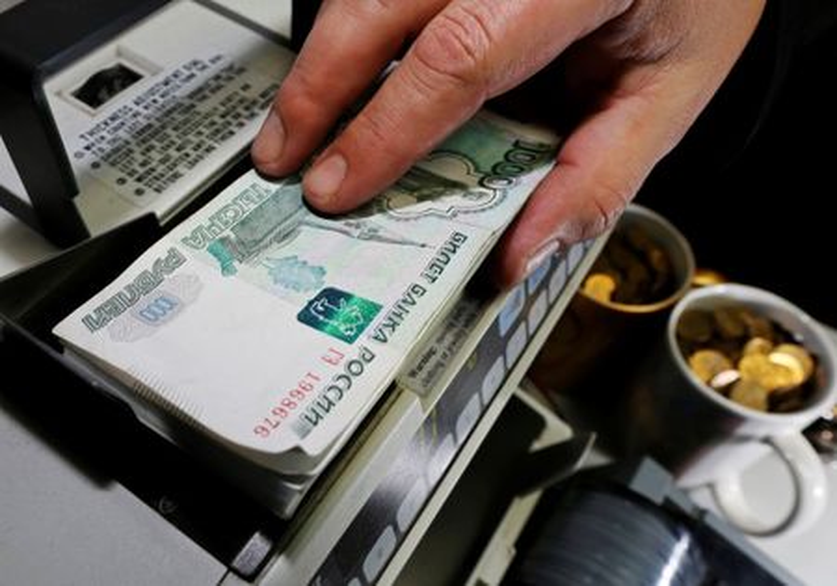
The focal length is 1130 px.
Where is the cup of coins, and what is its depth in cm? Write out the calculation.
Pixel: (614, 311)
Edges: (557, 406), (668, 222)
Size in the image = √((668 − 557)² + (406 − 222)²) = 215 px
Actual size ≈ 9.2 cm
Distance from the camera = focal length × actual size ÷ size in the image = 1130 × 9.2 ÷ 215 = 48.4 cm
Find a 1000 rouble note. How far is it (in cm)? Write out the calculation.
Pixel: (304, 296)
Edges: (129, 386), (553, 159)
Size in the image = √((553 − 129)² + (386 − 159)²) = 481 px
Actual size ≈ 12.2 cm
Distance from the camera = focal length × actual size ÷ size in the image = 1130 × 12.2 ÷ 481 = 28.7 cm
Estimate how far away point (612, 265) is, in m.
0.485
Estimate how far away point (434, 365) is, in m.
0.304
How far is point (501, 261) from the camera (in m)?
0.317
